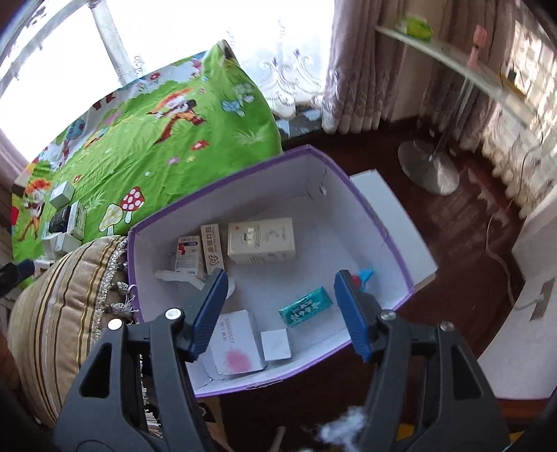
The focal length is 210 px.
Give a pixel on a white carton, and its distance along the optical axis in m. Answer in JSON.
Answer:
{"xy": [261, 241], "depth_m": 0.299}

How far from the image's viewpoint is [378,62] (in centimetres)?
70.7

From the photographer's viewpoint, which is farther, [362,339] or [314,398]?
[314,398]

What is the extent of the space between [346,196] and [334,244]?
9.6 centimetres

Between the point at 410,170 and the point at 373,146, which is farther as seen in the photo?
the point at 373,146

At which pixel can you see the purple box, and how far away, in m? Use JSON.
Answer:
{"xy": [383, 229], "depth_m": 0.223}

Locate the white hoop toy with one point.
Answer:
[181, 276]

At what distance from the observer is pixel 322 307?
0.909 feet

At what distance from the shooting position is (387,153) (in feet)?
3.613

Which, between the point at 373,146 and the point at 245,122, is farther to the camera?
the point at 373,146

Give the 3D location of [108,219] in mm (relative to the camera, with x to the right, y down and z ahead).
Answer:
(-299, 6, 280)

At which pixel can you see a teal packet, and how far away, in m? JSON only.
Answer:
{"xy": [305, 307], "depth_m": 0.273}

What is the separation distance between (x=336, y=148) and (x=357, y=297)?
115.8 centimetres

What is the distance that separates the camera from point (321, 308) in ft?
0.909

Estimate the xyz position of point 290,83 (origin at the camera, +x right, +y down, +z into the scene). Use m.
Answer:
(0.042, -0.646, 0.906)

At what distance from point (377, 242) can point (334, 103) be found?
0.882m

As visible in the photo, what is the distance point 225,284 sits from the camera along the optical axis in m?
0.108

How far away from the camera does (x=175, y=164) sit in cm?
31.9

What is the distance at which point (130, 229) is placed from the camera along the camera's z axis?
252 millimetres

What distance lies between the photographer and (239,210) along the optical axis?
34.3 cm

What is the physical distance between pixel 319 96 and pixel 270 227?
1.004m

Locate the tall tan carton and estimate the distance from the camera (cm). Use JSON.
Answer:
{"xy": [213, 248], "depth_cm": 32.5}
